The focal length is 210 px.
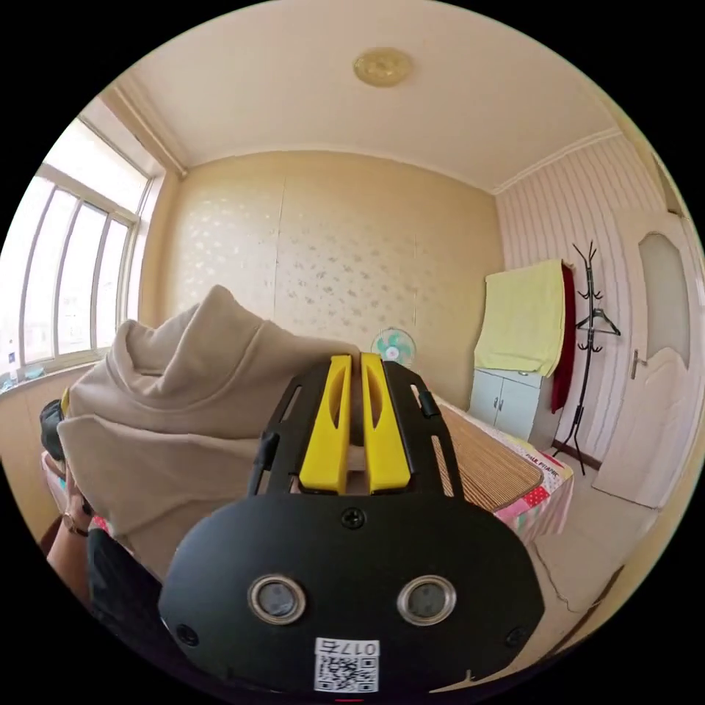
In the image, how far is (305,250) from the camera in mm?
1918

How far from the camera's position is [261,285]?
1892 millimetres

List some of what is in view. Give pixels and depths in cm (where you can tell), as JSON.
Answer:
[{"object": "bamboo mat", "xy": [477, 455], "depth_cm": 73.4}, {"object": "yellow towel", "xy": [521, 323], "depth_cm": 170.0}, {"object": "small fan", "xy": [393, 345], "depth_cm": 186.0}, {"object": "window", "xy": [66, 286]}, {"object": "door", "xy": [653, 367]}, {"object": "coat stand", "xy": [591, 323]}]

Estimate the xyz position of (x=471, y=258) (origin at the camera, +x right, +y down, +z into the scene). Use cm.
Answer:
(149.1, -127.3, 216.3)

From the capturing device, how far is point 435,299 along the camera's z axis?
2.183 meters

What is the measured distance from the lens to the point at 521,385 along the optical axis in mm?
1591

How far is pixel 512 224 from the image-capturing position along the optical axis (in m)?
1.866

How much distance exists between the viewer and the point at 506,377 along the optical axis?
1.790 meters

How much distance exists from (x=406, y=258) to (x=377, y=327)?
84.9 centimetres

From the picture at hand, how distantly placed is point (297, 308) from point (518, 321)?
2324 mm

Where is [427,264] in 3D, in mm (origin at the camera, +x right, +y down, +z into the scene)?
(847, -1076, 2117)

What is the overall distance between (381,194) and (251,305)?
191.5 centimetres

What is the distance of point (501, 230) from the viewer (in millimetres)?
2074

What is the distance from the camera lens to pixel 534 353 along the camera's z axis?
58.06 inches

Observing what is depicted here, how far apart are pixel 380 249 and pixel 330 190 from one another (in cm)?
90.5
